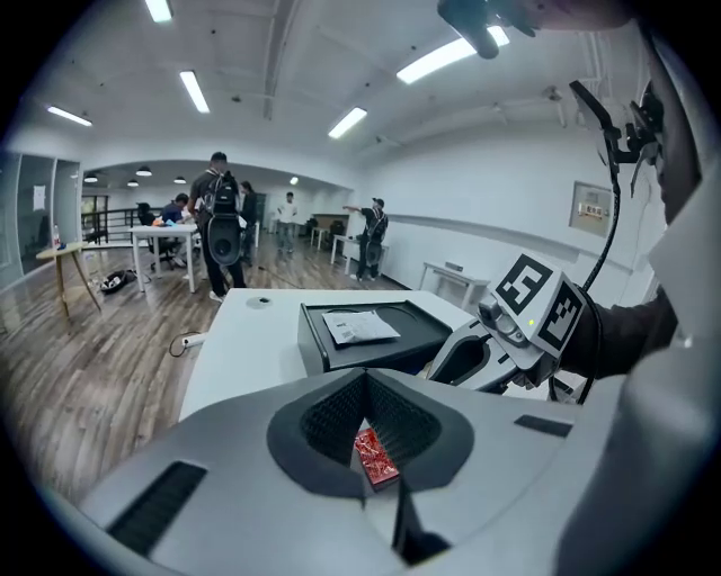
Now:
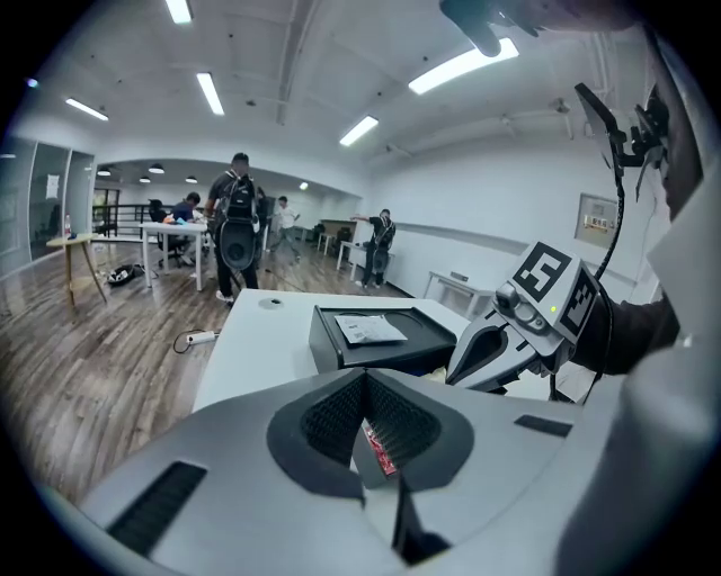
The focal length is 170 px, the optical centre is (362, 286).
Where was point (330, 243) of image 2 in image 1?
[323, 237]
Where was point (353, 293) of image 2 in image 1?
[347, 287]
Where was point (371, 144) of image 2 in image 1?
[360, 136]
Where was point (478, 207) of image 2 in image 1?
[471, 196]
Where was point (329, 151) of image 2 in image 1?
[318, 144]
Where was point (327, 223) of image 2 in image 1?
[319, 217]
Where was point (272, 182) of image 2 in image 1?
[261, 178]
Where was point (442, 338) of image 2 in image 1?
[437, 332]
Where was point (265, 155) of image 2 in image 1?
[252, 152]
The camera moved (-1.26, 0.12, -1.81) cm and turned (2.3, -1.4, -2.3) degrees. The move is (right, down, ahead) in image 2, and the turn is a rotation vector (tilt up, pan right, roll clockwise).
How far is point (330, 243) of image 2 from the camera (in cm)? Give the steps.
Match in image 1: (323, 237)
Lens distortion: small
Corrected for the turn = (323, 237) rotated by (-2.3, 1.4, 2.3) degrees = (330, 243)
Shift in x = 330 - 330 = 0 px, too small to triangulate
Depth: about 537.9 cm
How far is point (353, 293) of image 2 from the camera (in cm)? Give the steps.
Match in image 1: (347, 287)
Lens distortion: small
Corrected for the turn = (347, 287) rotated by (-2.3, 1.4, 2.3) degrees = (351, 293)
Shift in x = 351 - 353 = -2 px, too small to triangulate
Depth: about 289.5 cm
